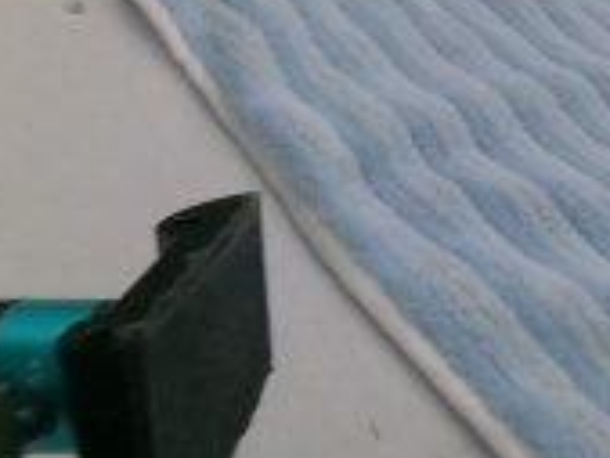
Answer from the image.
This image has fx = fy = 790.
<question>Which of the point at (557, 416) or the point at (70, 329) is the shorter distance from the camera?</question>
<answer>the point at (70, 329)</answer>
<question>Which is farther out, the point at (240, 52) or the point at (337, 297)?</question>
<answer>the point at (240, 52)</answer>
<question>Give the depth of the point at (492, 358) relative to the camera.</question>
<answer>169 mm</answer>
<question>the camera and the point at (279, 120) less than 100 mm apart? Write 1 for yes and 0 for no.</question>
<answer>0</answer>
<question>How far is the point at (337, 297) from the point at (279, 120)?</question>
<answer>63 mm</answer>
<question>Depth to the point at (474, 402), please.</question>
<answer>161 mm</answer>
